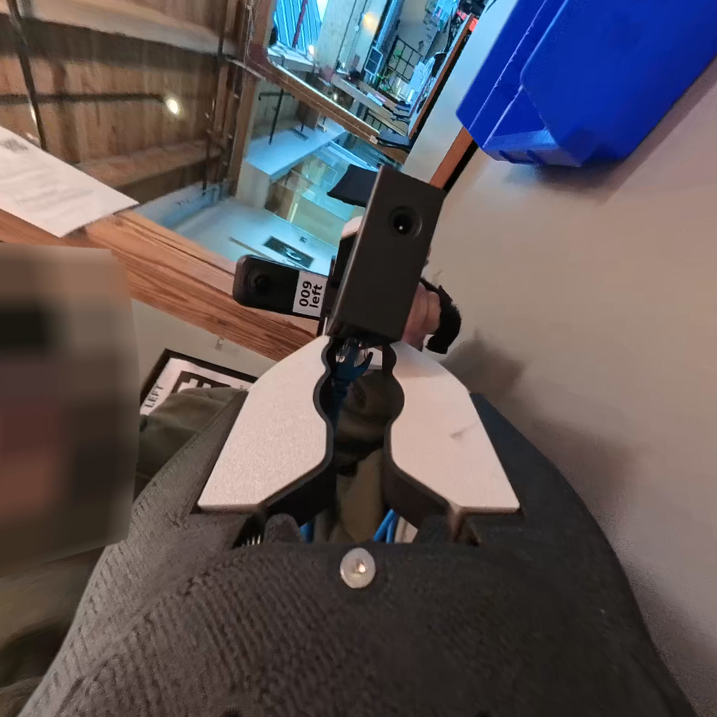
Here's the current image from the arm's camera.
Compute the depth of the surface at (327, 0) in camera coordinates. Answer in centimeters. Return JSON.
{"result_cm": 436.7}
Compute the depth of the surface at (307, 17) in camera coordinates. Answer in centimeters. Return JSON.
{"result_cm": 468.2}
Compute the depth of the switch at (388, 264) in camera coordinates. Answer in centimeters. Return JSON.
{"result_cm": 9.6}
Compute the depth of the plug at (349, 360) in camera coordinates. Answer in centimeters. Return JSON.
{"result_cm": 12.7}
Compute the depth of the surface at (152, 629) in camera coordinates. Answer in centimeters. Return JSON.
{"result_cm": 4.3}
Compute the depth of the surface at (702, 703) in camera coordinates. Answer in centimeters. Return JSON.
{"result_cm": 9.3}
